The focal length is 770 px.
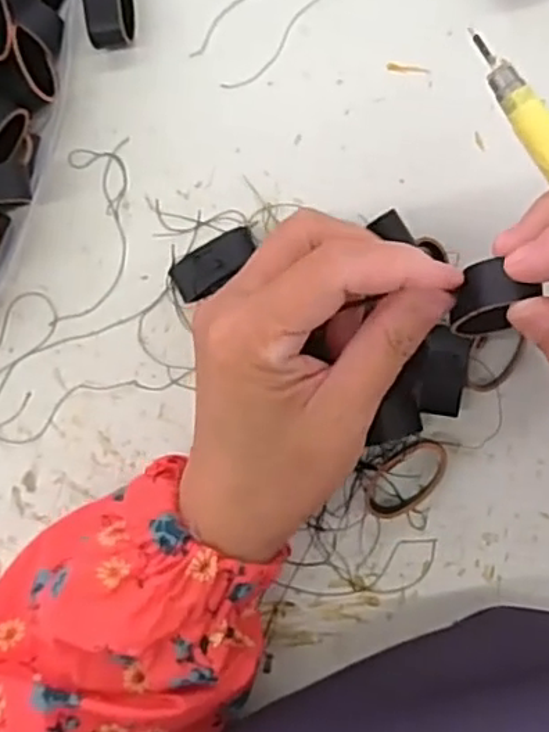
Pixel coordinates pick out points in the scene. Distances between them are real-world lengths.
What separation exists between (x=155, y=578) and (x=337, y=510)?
0.103m

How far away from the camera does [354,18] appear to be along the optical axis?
1.159ft

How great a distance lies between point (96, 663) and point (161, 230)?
18.8 cm

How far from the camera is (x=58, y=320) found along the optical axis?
386 mm

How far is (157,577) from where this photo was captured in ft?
0.928

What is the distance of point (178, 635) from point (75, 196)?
211 mm

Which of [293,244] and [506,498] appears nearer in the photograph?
[293,244]

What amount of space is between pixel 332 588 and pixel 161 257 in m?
0.174

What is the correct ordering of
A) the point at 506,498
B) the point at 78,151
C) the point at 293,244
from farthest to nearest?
1. the point at 78,151
2. the point at 506,498
3. the point at 293,244

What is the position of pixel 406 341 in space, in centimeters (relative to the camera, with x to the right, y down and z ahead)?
(4.7, -0.9, 26.5)

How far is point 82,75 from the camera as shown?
379 mm

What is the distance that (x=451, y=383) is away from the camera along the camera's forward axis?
0.336m

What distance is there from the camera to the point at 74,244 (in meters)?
0.385

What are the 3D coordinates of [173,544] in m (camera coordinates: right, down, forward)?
(-0.033, 0.060, 0.281)

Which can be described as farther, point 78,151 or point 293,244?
point 78,151

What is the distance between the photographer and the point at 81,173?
1.259ft

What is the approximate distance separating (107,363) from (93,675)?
0.140m

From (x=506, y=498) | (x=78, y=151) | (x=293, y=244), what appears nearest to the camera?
(x=293, y=244)

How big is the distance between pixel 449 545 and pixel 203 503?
0.125m

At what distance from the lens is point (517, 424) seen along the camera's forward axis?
0.343 m

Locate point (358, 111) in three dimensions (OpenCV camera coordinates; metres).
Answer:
(0.040, -0.121, 0.354)

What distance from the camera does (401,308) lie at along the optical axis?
25.9 centimetres
